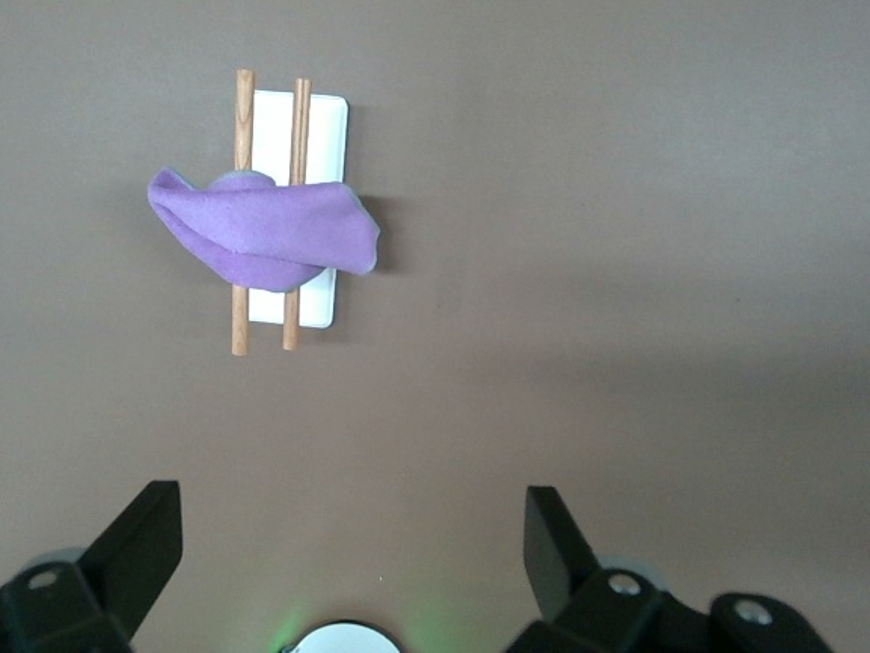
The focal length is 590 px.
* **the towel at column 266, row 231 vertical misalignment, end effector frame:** up: 8.8 cm
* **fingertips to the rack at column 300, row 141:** 40.1 cm
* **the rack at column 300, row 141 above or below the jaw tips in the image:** above
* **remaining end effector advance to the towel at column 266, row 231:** 32.7 cm
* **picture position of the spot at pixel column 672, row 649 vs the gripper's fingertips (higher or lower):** lower
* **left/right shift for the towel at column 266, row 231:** left: 9.4 cm
